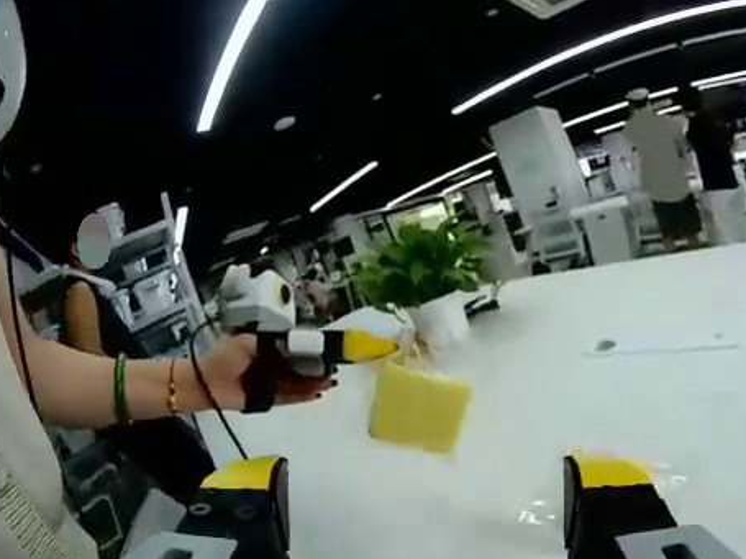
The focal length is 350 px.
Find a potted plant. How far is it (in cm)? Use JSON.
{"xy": [420, 272], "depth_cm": 77.9}
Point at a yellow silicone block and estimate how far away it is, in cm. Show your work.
Position in the image: (417, 409)
Edge pixels: (374, 397), (462, 422)
Size in the image = √((462 - 374)² + (422 - 397)²) = 91 px
Real size ≈ 8.2 cm
Depth = focal length × real size / size in the image = 350 × 8.2 / 91 = 31.5 cm
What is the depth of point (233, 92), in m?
2.229
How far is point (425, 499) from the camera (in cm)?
37.7
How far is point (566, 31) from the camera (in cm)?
263.9
